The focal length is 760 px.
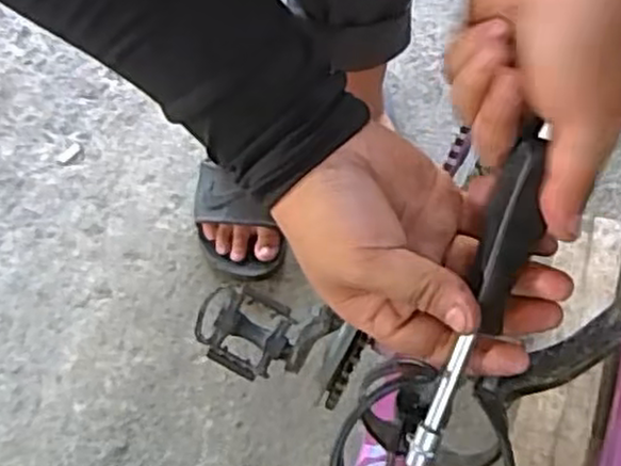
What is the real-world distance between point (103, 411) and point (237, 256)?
225 millimetres

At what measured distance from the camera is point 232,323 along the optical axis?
2.431ft

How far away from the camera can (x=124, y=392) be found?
0.874m

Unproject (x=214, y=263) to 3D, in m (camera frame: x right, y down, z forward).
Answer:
(-0.114, 0.036, 0.918)

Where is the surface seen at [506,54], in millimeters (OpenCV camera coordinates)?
(78, -71, 293)

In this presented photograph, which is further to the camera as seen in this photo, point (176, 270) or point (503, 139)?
point (176, 270)

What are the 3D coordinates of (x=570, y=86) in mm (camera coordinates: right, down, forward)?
(97, -54, 274)

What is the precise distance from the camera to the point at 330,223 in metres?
0.310

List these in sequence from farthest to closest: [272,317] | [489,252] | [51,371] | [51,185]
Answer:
[51,185] > [51,371] > [272,317] > [489,252]

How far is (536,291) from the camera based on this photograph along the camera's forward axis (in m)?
0.317

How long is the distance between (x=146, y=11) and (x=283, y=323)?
48.7 centimetres

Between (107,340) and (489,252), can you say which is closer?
(489,252)

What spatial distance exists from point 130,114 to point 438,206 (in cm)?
78.9

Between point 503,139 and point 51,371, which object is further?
point 51,371

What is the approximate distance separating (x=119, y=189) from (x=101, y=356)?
0.220 meters

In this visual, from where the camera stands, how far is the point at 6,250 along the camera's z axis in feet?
3.153

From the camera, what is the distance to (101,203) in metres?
0.982

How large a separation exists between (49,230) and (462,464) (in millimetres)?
733

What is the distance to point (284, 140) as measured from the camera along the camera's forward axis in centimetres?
31.3

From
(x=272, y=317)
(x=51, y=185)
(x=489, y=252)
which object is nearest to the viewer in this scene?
(x=489, y=252)

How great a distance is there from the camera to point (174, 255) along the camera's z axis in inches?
37.48

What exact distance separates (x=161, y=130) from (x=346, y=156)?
76.8 cm

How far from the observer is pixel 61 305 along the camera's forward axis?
931mm
